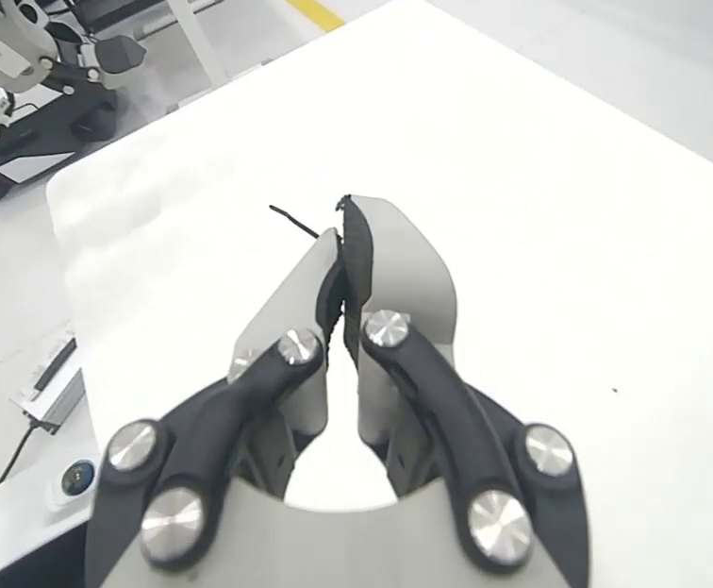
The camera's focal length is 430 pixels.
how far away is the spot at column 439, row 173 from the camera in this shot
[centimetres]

41.6 cm

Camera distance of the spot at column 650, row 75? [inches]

44.1 in

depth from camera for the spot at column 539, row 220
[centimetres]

37.4 cm

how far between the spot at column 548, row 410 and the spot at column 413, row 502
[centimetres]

29.2 cm

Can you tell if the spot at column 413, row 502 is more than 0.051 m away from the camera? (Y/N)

Y

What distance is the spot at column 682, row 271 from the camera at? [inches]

12.9 in

